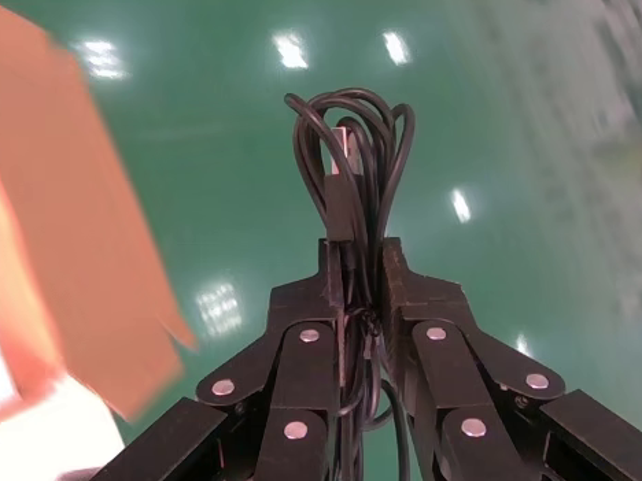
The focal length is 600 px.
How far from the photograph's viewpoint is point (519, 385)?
99 millimetres

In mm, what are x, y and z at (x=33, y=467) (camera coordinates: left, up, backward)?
(202, -160, -415)

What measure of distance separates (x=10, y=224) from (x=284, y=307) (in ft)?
1.129

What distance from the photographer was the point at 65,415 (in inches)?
17.36

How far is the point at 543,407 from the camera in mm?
94

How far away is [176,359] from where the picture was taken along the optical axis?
0.538m

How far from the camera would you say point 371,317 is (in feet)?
0.490

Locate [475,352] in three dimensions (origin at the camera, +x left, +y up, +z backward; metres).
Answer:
(-0.028, -0.021, -0.109)

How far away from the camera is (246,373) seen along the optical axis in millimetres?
105

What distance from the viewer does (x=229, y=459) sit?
0.096 metres

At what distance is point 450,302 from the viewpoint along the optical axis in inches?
4.95

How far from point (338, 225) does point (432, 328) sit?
0.042 metres

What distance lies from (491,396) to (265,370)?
1.56 inches

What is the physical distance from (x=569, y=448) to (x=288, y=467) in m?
0.043

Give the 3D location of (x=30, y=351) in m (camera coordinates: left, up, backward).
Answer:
(0.207, -0.079, -0.424)

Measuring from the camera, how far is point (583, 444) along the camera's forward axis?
86 mm
